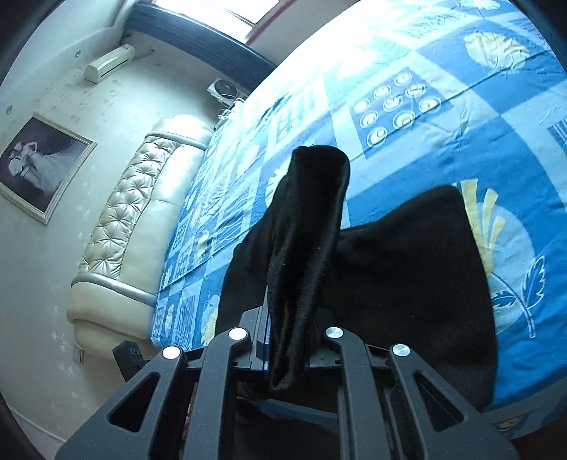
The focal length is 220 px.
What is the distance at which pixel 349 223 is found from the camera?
9.33 inches

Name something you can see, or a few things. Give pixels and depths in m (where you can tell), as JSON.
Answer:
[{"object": "padded cream headboard", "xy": [135, 219], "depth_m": 1.107}, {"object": "pants", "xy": [305, 248]}, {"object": "cloth", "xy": [408, 283]}]

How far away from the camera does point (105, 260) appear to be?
90.4 cm

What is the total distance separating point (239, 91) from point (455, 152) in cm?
303.0

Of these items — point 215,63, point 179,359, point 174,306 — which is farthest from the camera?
point 215,63

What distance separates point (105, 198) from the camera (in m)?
1.197

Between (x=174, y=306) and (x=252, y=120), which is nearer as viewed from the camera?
(x=174, y=306)

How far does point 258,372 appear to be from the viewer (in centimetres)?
6.5

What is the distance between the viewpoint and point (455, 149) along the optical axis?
15.3 centimetres

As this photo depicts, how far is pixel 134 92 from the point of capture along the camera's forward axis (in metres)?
1.580

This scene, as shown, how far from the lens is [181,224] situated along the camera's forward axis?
3.831 ft

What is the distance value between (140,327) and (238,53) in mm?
3136

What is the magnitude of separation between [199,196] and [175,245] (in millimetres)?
296

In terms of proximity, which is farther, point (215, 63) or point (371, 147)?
point (215, 63)

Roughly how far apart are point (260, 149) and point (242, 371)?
604 millimetres

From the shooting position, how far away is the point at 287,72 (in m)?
0.847

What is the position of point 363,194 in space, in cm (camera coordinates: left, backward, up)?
(-8.9, -23.6, 4.8)

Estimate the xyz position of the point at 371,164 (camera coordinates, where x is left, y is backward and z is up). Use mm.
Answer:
(-105, -240, 88)
